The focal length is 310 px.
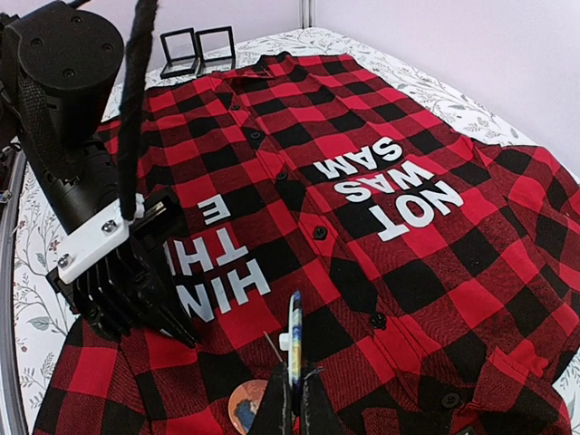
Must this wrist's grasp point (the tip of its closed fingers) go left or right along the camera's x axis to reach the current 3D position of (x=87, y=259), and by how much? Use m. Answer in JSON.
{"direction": "left", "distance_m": 0.082}

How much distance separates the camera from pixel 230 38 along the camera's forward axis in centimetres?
50.0

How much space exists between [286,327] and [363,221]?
112 mm

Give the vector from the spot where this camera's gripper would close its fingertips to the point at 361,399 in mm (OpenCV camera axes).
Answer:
(45, 69, 83)

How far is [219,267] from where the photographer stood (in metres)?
0.25

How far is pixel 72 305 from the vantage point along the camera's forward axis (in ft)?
0.48

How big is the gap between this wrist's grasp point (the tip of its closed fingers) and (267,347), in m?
0.12

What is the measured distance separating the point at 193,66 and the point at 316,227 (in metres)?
0.44

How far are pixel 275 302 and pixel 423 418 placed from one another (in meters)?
0.14

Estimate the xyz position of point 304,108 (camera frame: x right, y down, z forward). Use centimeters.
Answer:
(1.7, -14.7, 40.7)

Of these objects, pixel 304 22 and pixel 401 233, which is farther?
pixel 304 22

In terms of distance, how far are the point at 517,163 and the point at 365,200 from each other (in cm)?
19.9

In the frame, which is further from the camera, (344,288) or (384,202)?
(384,202)

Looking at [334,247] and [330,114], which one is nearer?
[334,247]

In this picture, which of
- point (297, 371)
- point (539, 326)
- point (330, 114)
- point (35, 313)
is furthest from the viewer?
point (330, 114)

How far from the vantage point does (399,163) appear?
32.4cm

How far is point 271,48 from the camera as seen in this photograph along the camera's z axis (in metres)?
0.58

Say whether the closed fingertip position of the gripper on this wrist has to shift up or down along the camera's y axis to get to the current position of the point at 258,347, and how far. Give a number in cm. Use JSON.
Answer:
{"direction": "down", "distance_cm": 4.1}

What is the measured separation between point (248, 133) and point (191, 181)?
9.9 cm

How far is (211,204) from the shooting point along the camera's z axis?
0.30 m

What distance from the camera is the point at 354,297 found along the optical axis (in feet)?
0.73

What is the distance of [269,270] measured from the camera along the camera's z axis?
0.25m

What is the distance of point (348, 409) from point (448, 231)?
0.570 ft

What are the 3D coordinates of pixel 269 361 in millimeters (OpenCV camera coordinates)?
(-15, 101, 198)

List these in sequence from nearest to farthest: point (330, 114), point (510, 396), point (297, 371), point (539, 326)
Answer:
1. point (297, 371)
2. point (510, 396)
3. point (539, 326)
4. point (330, 114)

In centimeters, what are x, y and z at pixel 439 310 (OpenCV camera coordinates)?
(11.4, 7.3, 21.2)

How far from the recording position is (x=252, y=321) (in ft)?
0.72
